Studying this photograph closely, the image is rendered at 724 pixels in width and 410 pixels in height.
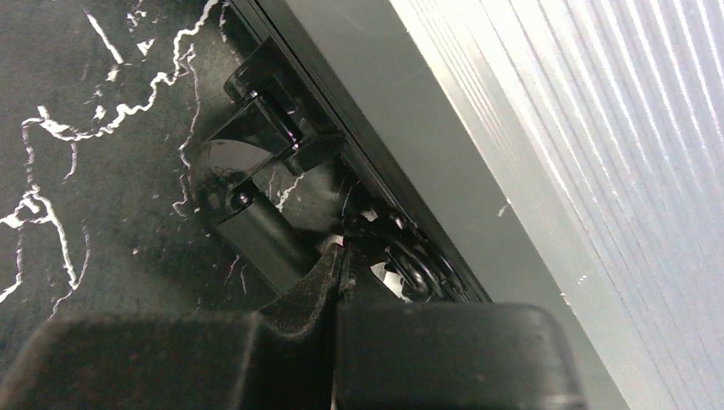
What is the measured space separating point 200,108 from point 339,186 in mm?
63

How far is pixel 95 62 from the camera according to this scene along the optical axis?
13.2cm

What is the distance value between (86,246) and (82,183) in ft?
0.082

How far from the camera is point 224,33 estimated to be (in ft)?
0.460

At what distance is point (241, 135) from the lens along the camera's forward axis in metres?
0.115

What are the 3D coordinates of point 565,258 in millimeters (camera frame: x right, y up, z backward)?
(43, -11, -77)

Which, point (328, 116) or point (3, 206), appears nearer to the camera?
point (328, 116)

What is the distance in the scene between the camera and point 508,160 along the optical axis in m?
0.069

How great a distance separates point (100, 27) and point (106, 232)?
75 millimetres

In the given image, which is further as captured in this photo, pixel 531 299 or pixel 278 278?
pixel 278 278

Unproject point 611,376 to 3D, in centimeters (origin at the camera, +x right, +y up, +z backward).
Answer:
(6.0, -4.1, -8.8)

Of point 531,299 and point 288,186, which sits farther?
point 288,186

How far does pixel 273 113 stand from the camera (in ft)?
0.348

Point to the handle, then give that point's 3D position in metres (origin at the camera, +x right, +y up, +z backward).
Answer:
(255,230), at (-0.039, -0.009, -0.137)

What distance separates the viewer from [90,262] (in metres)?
0.146

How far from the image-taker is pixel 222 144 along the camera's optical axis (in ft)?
0.395

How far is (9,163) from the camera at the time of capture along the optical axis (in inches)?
5.20

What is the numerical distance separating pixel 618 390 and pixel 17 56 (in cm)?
20.8

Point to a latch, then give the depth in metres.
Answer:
(414,269), 0.139 metres
